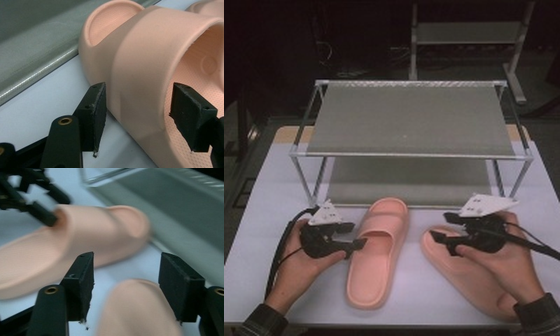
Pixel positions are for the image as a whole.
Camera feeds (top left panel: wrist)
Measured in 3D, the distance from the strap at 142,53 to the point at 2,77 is 15.7 centimetres.
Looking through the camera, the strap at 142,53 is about 8.7 centimetres away.
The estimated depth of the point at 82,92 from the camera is 16.3 centimetres.
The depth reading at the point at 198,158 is 9.0 centimetres.
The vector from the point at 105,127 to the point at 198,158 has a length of 8.1 centimetres.
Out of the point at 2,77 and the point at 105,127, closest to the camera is the point at 105,127.
